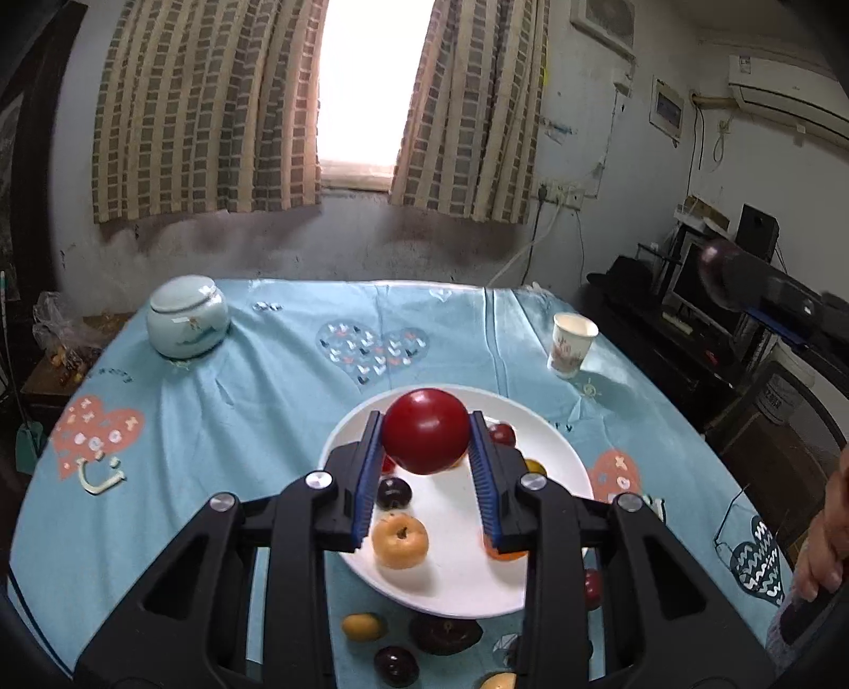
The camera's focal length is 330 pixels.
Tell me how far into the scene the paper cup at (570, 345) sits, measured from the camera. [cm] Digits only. 44.5
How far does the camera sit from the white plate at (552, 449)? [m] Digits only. 0.321
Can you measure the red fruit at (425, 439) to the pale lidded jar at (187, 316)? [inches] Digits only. 16.1
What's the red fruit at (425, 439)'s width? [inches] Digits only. 1.2
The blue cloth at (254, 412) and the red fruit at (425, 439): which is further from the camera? blue cloth
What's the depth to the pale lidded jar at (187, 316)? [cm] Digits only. 35.2
